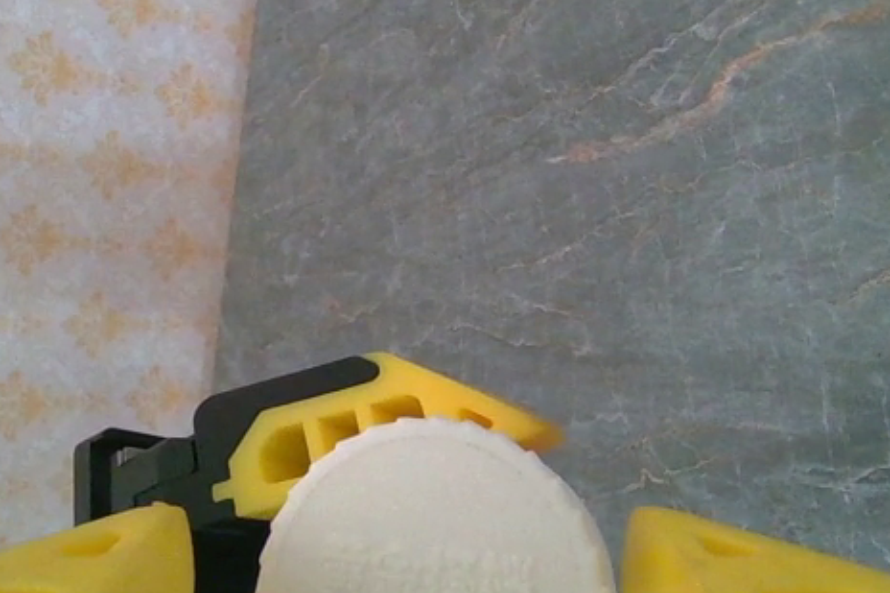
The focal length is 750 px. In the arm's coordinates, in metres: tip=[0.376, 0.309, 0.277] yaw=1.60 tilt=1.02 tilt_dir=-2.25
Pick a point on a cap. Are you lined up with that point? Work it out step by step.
Cap: at (436, 576)
Spot straight below the gripper: (407, 544)
Error right in the picture ≈ 0.009 m
Error up in the picture ≈ -0.002 m
Picture right, in the arm's axes = (cos(yaw), sin(yaw)) = (cos(1.60), sin(1.60)) = (-0.029, 1.000)
Picture up, in the arm's axes = (-sin(yaw), cos(yaw)) = (-1.000, -0.029)
Move = error right × picture right + error up × picture up = 0.009 × (-0.029, 1.000) + (-0.002) × (-1.000, -0.029) = (0.002, 0.009) m
New position = tip + move = (0.376, 0.309) + (0.002, 0.009) = (0.378, 0.318) m
Length of the move = √(0.002² + 0.009²) = 0.009 m
Lined up (within 0.02 m)? 0.009 < 0.02, so yes
